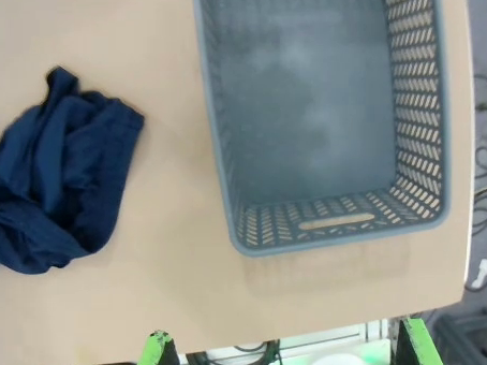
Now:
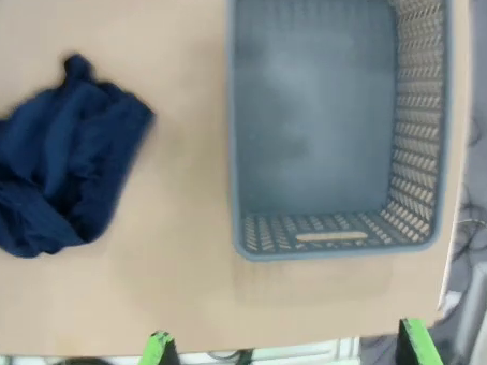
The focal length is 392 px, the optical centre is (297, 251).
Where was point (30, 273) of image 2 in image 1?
[42, 288]
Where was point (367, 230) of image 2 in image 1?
[374, 211]
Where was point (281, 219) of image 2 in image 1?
[285, 208]
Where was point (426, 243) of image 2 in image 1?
[437, 219]
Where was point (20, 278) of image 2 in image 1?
[36, 294]
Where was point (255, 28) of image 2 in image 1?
[234, 14]
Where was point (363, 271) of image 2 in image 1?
[379, 252]
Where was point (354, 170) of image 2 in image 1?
[357, 148]
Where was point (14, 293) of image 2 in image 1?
[32, 309]
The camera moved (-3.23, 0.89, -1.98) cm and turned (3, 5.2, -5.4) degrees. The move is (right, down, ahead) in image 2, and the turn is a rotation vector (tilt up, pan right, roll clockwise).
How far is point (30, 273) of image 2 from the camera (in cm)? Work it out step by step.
In image 1: (42, 288)
Lens distortion: too large to triangulate
Depth by eye ≈ 45.7 cm
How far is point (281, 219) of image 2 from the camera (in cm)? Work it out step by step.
In image 1: (285, 208)
Lens distortion: small
Without the rotation = (285, 208) rotated by (-3, -5.2, 5.4) degrees = (253, 226)
Shift in x = 253 − 281 = -28 px
Pixels from centre = 253 − 297 = -44 px
Depth = (focal length × move right − pixels from centre × move ahead) / shift = (392 × (-3.23) − (-44) × (-1.98)) / (-28) = (-1266.16 − 87.12) / (-28) = -1353.28 / (-28) = 48.3 cm
